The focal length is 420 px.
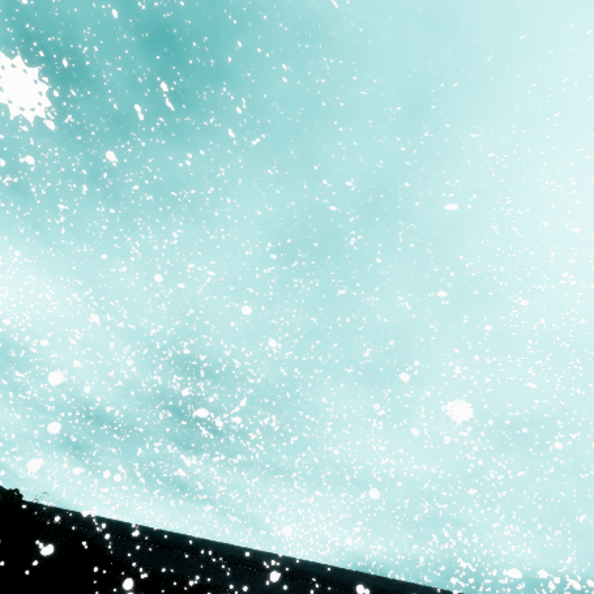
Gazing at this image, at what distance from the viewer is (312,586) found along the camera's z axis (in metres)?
24.5

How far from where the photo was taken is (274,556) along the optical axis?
1036 inches

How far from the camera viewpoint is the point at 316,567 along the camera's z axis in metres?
25.0

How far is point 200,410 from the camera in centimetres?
676

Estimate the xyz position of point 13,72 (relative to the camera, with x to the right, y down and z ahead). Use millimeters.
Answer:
(-694, -548, 967)

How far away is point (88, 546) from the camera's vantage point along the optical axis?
2487 cm

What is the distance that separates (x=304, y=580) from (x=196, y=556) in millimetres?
7936

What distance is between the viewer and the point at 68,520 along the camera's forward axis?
34.6m

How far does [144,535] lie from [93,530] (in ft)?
17.3

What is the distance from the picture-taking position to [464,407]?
2041 millimetres

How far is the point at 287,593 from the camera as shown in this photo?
975 inches

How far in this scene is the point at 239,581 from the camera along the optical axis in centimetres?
2623

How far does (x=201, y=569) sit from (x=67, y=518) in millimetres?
14881

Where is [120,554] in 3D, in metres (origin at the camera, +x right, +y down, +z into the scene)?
(-12.85, 18.58, 30.70)

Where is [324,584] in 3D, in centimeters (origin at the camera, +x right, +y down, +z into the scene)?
(145, 1599, 2423)
